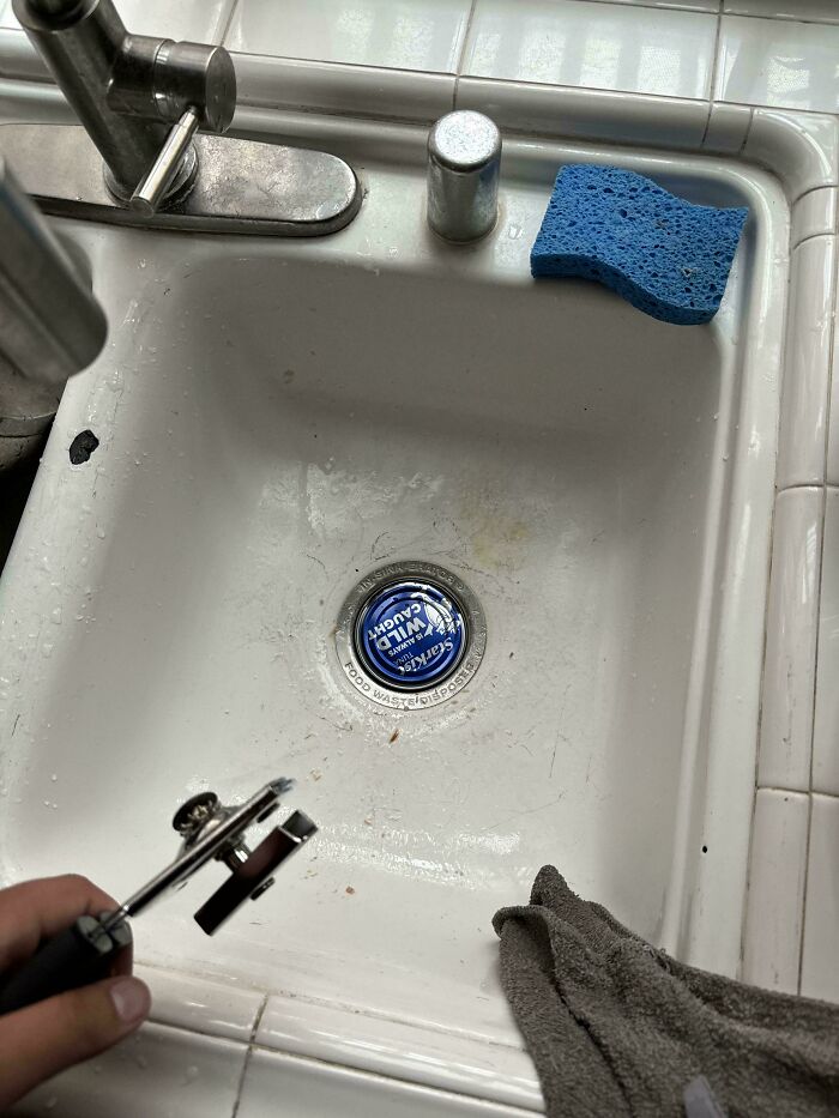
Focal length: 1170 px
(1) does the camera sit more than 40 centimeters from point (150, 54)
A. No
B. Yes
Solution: B
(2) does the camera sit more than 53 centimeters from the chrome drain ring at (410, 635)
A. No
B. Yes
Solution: B
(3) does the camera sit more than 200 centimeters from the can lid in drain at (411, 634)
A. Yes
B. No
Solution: B
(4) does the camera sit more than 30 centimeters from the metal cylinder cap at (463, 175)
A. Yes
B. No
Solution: A
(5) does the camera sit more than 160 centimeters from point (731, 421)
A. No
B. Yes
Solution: A
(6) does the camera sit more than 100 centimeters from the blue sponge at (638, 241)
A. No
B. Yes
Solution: A
